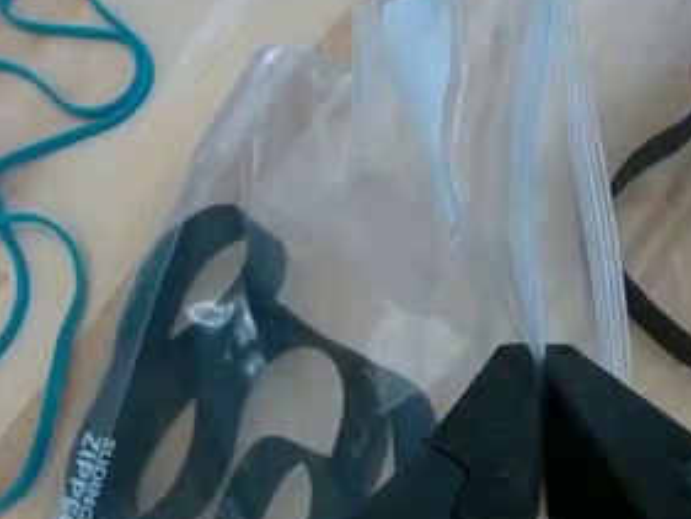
pixel x=180, y=439 camera distance (millimetres): 206
pixel x=384, y=104 distance to camera (millimetres): 220
pixel x=106, y=249 depth (from camera) (millimetres): 229
Euclidean pixel x=672, y=301–pixel x=106, y=249 (millimetres): 152
pixel x=244, y=414 range from camera (millimetres): 205
